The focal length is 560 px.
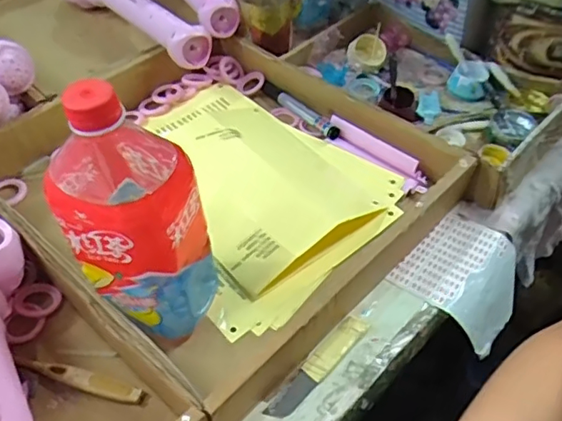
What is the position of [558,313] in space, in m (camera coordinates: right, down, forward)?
(0.484, 0.180, 0.971)

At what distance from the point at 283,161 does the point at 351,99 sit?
113 mm

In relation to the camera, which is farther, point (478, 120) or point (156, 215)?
point (478, 120)

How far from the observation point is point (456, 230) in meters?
0.542

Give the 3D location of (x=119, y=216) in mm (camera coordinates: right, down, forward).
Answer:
(-99, 4, 344)

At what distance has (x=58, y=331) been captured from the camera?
0.461 m

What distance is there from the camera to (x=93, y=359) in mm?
443

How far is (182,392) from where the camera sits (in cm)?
37.7

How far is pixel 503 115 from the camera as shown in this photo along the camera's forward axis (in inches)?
24.69

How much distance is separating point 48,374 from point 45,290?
0.273ft

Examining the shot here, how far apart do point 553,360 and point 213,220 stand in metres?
0.301

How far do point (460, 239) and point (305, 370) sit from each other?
0.674 feet

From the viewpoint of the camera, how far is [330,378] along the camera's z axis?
44.3 centimetres

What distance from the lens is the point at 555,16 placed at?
2.036 feet

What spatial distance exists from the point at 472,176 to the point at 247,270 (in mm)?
229

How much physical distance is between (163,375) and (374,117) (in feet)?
1.136

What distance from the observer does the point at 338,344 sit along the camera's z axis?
0.454 m

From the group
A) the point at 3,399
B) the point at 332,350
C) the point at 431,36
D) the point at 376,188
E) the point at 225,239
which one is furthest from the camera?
the point at 431,36

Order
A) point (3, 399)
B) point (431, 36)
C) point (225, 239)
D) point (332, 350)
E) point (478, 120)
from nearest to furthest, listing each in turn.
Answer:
point (3, 399) → point (332, 350) → point (225, 239) → point (478, 120) → point (431, 36)

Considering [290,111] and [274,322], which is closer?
[274,322]

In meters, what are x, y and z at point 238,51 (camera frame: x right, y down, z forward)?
(-0.052, -0.194, 0.686)

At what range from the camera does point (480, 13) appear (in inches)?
26.43

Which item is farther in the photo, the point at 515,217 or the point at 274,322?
the point at 515,217
